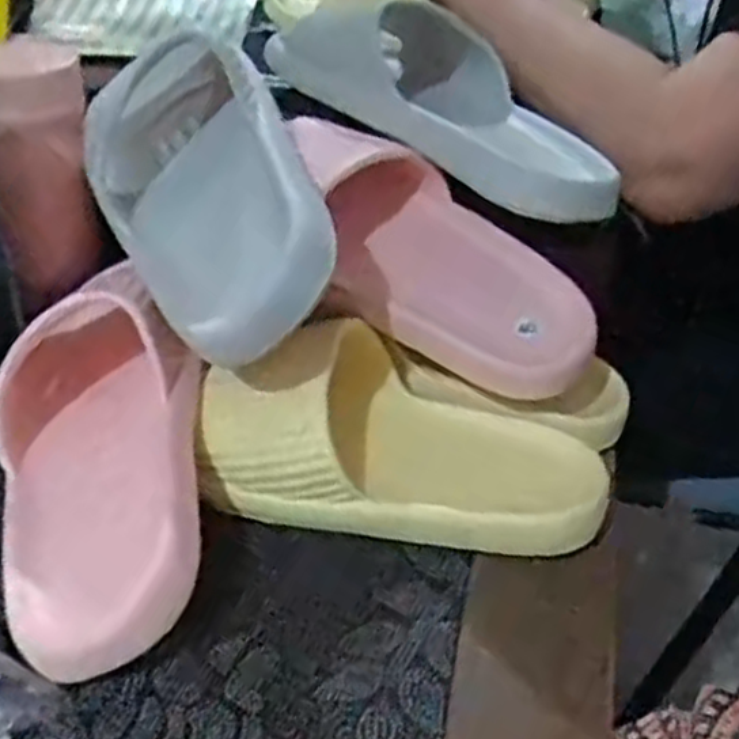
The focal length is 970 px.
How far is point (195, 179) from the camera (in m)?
0.460
